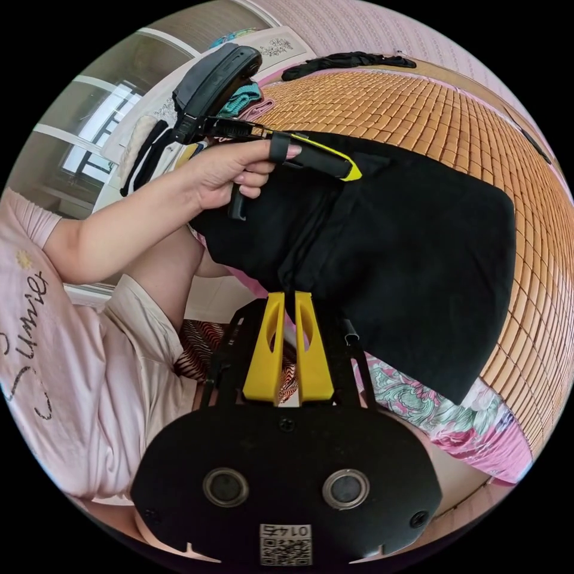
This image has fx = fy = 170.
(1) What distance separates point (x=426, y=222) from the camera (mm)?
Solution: 126 mm
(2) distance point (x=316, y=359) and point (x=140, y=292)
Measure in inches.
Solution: 14.6 in
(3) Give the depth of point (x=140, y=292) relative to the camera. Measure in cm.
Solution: 26.8 cm
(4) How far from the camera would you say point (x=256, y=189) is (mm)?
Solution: 166 mm
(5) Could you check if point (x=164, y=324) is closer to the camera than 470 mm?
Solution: yes
